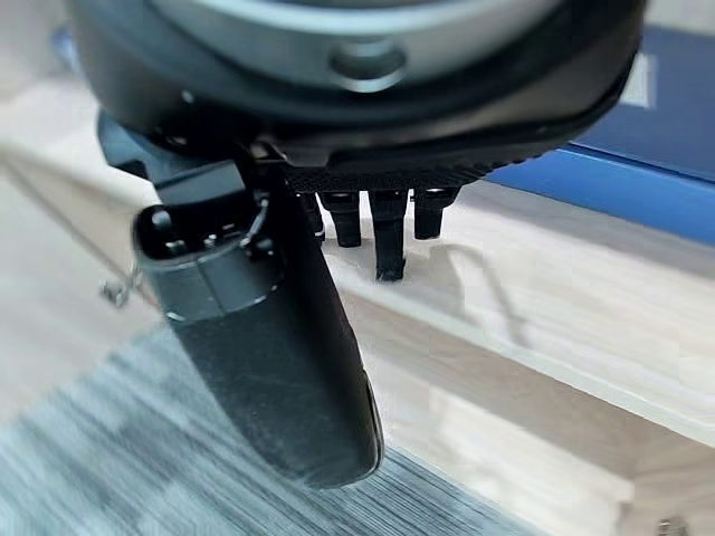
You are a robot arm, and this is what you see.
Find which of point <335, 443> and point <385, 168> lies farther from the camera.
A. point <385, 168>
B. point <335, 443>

B.

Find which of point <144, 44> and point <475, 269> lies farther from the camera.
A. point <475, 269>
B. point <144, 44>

A.

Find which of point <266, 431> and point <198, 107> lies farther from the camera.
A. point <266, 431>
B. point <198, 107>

A.

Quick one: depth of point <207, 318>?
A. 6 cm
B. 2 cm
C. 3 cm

A.

